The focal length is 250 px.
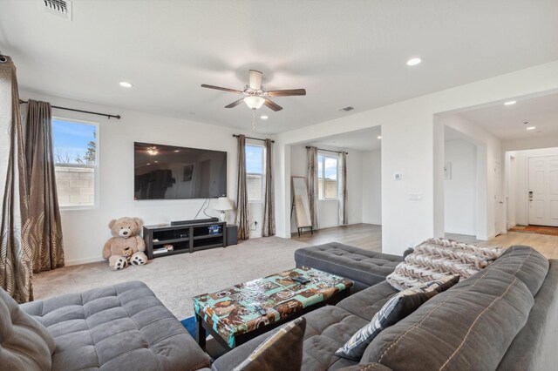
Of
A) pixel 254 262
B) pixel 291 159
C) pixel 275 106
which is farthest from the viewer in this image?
pixel 291 159

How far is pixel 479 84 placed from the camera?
10.6 ft

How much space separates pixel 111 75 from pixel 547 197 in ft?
38.3

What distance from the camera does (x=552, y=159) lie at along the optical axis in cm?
775

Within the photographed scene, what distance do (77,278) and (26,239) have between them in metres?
0.92

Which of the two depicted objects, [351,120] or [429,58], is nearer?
[429,58]

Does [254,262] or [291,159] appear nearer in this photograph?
[254,262]

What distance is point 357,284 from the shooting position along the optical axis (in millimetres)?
2338

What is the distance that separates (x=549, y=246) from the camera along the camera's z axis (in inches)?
198

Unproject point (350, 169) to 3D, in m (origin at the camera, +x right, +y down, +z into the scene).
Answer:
(2.50, -0.56, 8.63)

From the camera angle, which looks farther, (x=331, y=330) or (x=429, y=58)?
(x=429, y=58)

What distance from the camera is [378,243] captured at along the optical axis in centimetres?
542

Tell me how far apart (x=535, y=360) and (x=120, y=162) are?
5213 mm

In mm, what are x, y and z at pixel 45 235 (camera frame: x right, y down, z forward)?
(-3420, 735, 3637)

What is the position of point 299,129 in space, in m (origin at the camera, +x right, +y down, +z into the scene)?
(0.48, -1.32, 5.84)

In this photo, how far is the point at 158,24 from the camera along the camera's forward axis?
217 cm

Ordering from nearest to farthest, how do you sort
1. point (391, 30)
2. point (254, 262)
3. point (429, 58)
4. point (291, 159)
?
1. point (391, 30)
2. point (429, 58)
3. point (254, 262)
4. point (291, 159)

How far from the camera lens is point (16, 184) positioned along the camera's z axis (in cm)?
259

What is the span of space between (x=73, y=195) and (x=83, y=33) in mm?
2796

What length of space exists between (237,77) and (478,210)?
6.15m

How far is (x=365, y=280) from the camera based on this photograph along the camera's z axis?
7.42ft

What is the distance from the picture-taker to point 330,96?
3.79m

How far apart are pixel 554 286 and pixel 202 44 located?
121 inches
